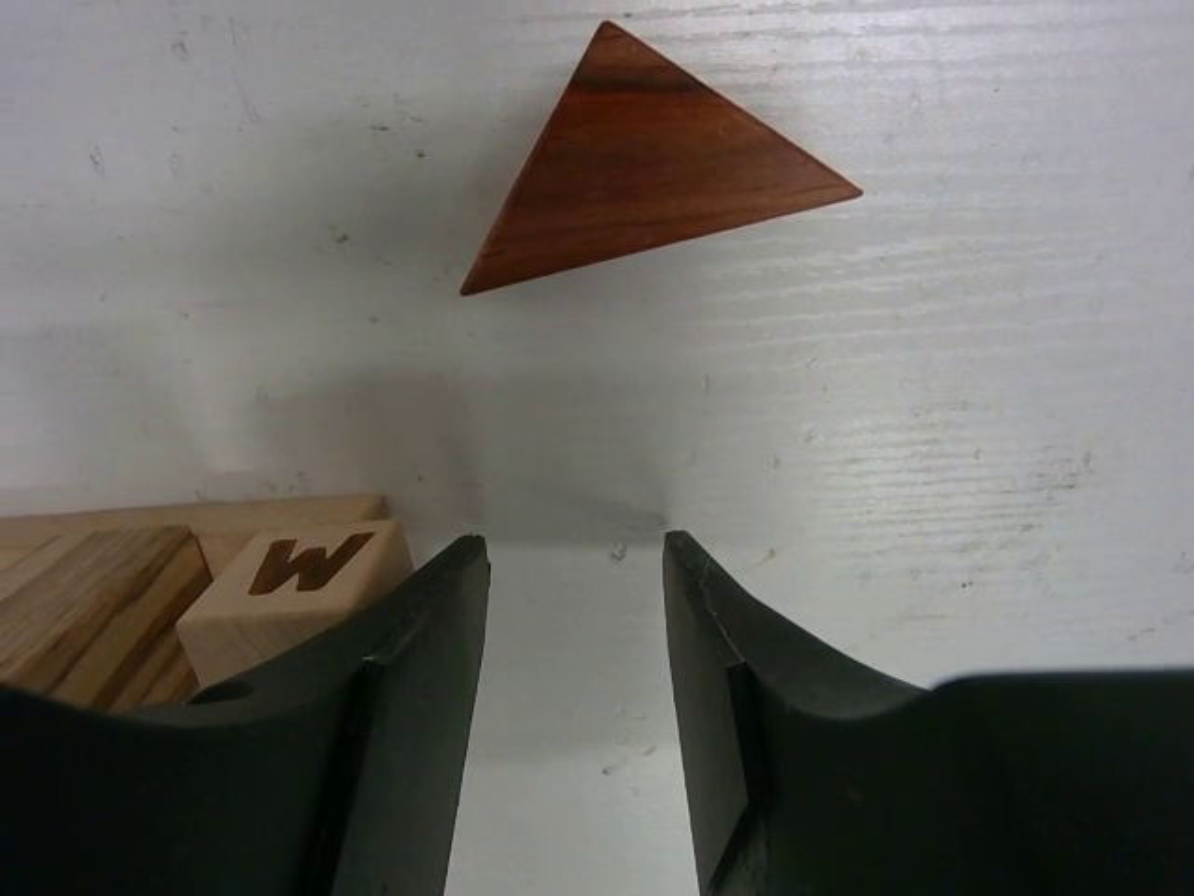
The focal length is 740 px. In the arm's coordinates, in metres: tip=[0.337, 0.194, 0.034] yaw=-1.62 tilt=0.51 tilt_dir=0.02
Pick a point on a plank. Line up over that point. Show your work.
Plank: at (84, 605)
Where the gripper would land: (577, 534)
Gap right in the picture: about -0.075 m
Gap up in the picture: about 0.008 m (measured parallel to the ground, though from here the point appears below the landing spot)
Picture right, in the arm's axes = (cos(yaw), sin(yaw)) = (cos(-1.62), sin(-1.62)) = (-0.049, -0.999)
Picture up, in the arm's axes = (-sin(yaw), cos(yaw)) = (0.999, -0.049)
Move = gap right * picture right + gap up * picture up = -0.075 * (-0.049, -0.999) + 0.008 * (0.999, -0.049) = (0.012, 0.075) m
Target = tip + move = (0.337, 0.194) + (0.012, 0.075) = (0.349, 0.269) m
Length of the move = sqrt(0.012^2 + 0.075^2) = 0.076 m
Lined up before the move (within 0.02 m)? 0.076 >= 0.02, so no
